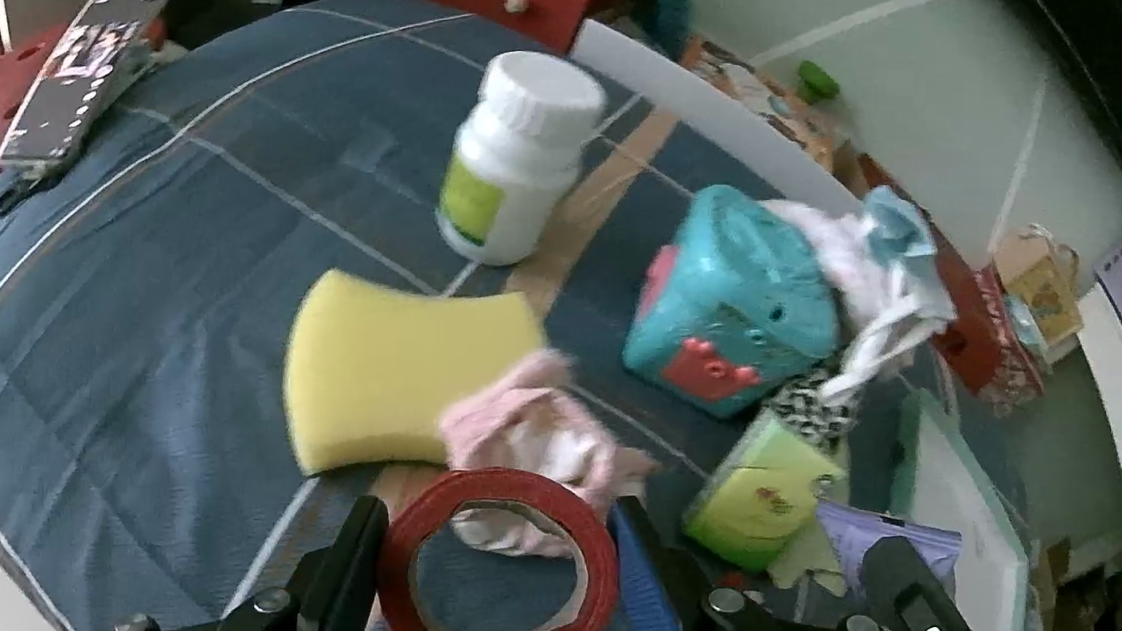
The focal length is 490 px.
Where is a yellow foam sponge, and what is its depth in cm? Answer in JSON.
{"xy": [377, 361], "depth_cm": 16.7}
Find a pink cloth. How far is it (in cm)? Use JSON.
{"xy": [519, 422], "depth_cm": 14.2}
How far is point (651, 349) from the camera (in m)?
0.221
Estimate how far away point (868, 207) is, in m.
0.137
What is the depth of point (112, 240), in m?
0.185
